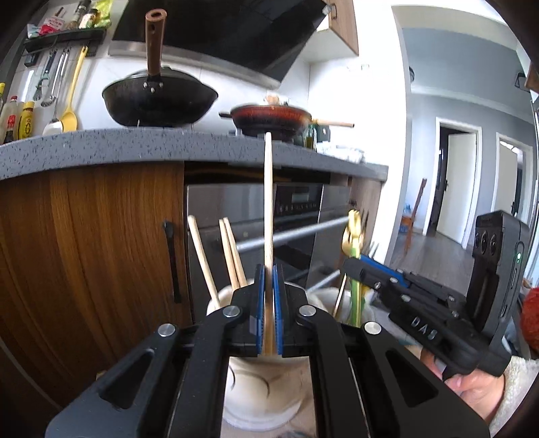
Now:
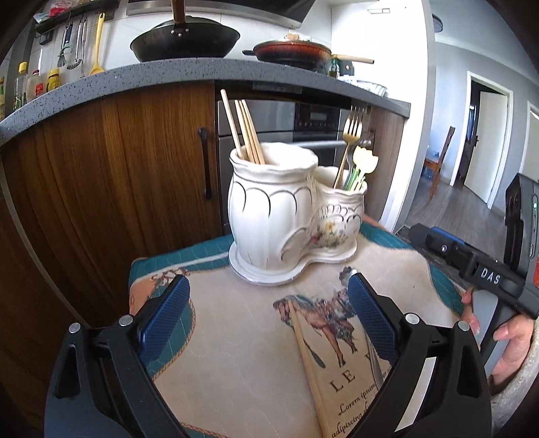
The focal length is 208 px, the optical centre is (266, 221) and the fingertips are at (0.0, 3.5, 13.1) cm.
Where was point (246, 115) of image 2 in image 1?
[229, 238]
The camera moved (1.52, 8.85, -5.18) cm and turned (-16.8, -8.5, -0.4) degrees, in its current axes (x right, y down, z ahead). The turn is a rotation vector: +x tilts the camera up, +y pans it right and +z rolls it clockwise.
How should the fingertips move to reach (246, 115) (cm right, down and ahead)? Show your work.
Match in image 1: (229, 238)
Lens distortion: too large to triangulate
Estimated depth ≈ 20.6 cm
Right of the camera ≈ -2.3 cm
Down from the camera ≈ -11.5 cm
From the fingertips = (right, down, depth) - fingertips = (-2.3, -11.5, 20.6) - (0.0, 3.5, 13.1) = (-2.3, -15.0, 7.5) cm
Is that point where the fingertips would close? no
